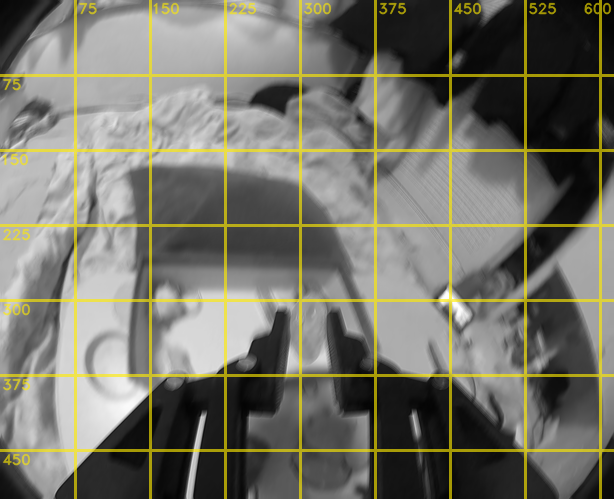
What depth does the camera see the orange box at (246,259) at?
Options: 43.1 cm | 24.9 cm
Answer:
24.9 cm
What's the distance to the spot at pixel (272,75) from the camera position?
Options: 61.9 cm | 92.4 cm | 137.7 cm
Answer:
92.4 cm
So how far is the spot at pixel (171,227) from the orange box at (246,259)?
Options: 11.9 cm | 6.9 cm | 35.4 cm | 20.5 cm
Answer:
11.9 cm
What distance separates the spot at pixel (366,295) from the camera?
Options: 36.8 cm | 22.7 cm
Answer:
36.8 cm
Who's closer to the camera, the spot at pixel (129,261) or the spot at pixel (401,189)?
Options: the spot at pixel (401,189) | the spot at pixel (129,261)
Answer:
the spot at pixel (129,261)
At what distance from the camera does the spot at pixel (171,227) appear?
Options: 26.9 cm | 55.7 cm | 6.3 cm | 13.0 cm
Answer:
26.9 cm
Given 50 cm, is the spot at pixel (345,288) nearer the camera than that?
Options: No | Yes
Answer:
Yes
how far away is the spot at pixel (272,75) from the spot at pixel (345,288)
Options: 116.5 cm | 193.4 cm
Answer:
116.5 cm
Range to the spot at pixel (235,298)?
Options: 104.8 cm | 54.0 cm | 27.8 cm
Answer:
27.8 cm
